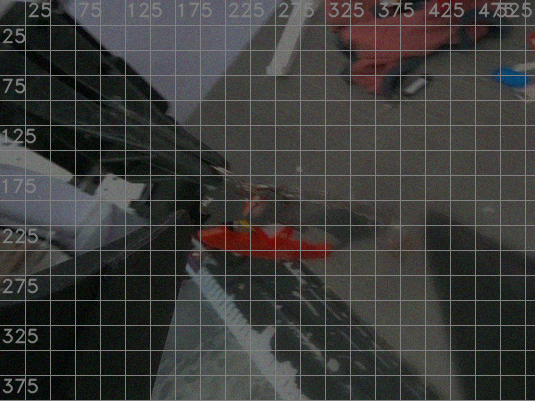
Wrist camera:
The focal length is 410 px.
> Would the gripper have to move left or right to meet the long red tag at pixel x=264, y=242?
left
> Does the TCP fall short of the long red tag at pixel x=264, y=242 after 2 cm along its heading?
Yes
